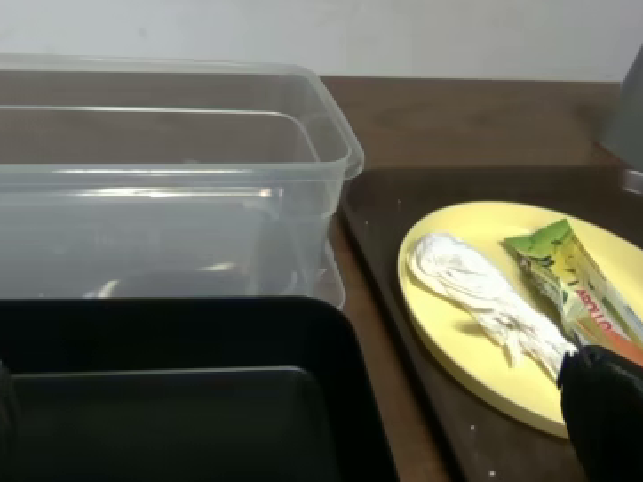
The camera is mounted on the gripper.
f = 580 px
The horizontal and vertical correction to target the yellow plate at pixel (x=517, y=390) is 12 centimeters right and 16 centimeters down.
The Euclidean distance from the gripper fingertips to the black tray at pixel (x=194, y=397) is 19 centimeters.
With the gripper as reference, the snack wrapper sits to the right.
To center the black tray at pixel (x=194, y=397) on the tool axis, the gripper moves 4 centimeters left and 14 centimeters down.
